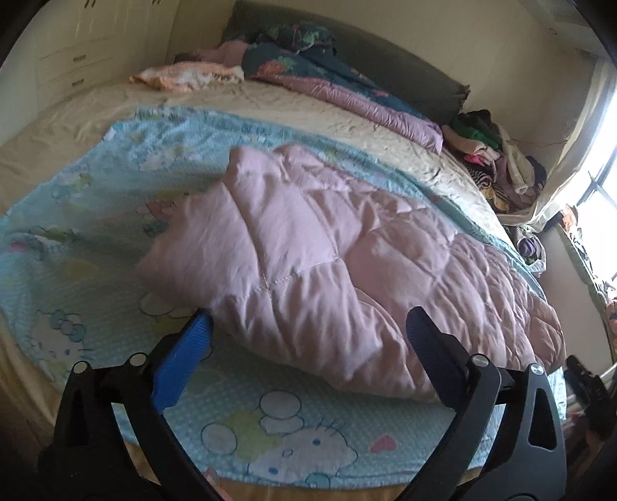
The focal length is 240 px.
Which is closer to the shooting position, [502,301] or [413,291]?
[413,291]

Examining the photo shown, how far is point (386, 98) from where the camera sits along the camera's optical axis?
111.5 centimetres

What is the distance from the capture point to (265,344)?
12.8 centimetres

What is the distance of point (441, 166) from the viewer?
98.9 centimetres

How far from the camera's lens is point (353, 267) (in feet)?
0.608

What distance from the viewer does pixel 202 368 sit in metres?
0.164

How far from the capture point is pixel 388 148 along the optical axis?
82.7 centimetres

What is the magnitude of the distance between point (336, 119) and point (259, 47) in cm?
74.4

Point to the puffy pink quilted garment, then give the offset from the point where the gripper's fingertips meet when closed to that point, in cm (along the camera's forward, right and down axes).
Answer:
(328,266), offset (3.2, 1.4, -2.0)

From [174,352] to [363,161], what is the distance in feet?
1.910

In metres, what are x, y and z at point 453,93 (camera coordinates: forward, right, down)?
(1.465, 1.271, -1.328)

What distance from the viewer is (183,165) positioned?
34.1 cm

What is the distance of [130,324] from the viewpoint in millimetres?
158

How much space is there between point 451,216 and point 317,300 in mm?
612

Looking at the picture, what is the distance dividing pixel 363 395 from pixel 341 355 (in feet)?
0.347

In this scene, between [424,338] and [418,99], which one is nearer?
[424,338]

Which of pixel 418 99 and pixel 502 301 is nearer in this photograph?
pixel 502 301

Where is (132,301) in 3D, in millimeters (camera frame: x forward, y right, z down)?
(171, -162, 52)
